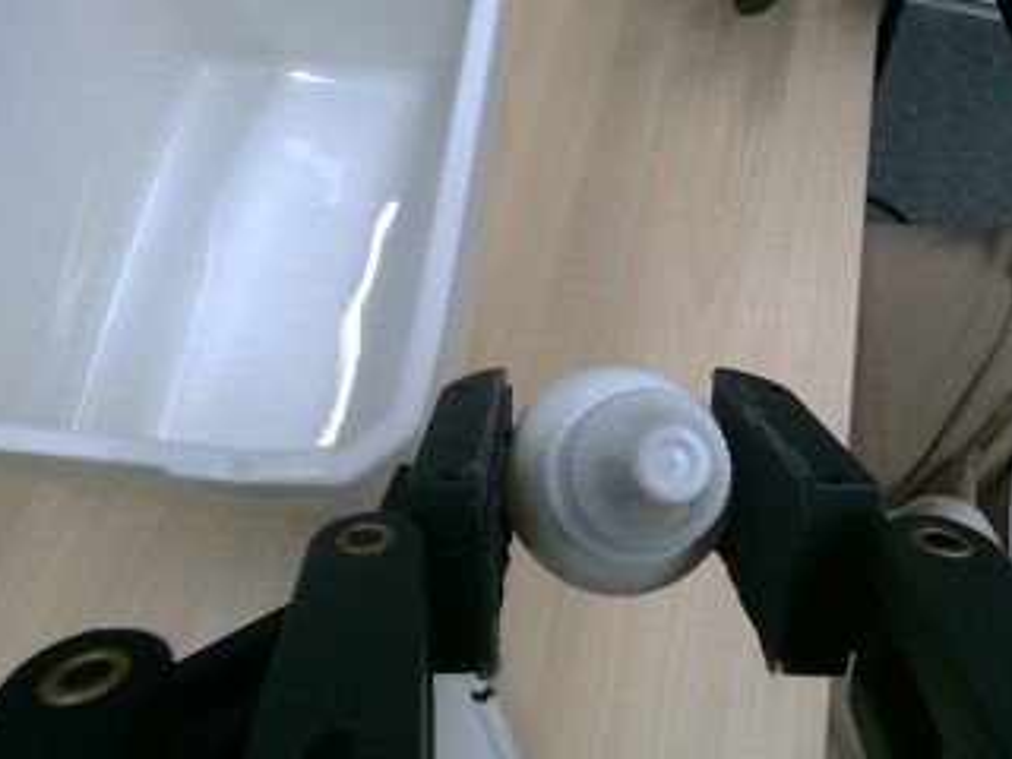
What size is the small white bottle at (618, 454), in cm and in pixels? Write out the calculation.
Actual size ≈ 2.9 cm
Edge pixels: (618, 368), (618, 592)
Size in the image = 592 - 368 = 224 px
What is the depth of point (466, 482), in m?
0.075
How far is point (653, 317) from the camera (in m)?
0.301
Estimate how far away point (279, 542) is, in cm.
26.5
